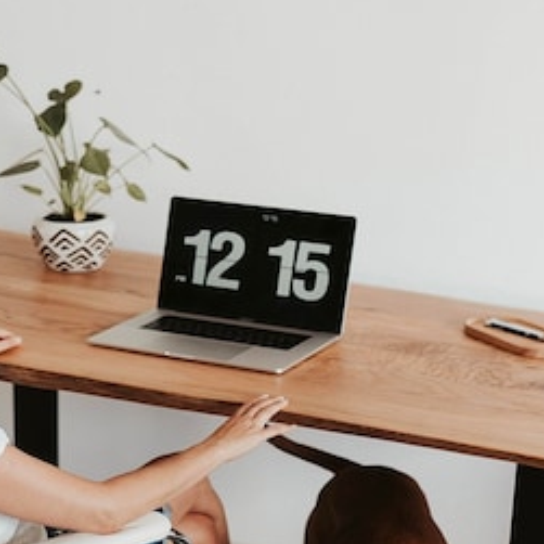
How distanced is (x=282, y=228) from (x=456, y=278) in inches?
20.5

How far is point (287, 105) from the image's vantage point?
323cm

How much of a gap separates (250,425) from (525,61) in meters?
1.03

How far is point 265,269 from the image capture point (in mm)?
2754

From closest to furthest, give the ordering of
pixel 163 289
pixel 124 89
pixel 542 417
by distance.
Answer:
pixel 542 417 → pixel 163 289 → pixel 124 89

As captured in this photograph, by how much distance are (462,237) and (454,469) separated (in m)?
0.45

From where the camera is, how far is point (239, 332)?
2702 mm

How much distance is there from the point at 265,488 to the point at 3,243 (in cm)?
72

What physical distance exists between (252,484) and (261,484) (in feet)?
0.07

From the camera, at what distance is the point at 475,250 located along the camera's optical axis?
312cm

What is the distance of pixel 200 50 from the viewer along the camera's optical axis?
10.8 feet

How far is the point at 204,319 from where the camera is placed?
9.12 feet

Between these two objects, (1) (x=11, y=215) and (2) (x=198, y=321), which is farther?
(1) (x=11, y=215)

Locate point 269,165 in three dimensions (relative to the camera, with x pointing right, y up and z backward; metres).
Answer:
(0.00, 0.20, -3.27)

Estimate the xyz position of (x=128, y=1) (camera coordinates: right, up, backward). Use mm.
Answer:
(-280, 528, -3341)

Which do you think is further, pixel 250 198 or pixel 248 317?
pixel 250 198

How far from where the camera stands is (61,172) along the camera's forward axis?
10.1 ft

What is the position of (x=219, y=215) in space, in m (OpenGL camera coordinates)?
(-0.09, 0.09, -2.80)

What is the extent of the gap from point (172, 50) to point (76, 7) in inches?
9.0

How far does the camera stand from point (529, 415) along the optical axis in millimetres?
2367

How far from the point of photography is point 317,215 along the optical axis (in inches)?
107

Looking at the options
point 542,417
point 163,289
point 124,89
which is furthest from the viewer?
point 124,89

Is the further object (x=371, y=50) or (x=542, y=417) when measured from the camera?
(x=371, y=50)
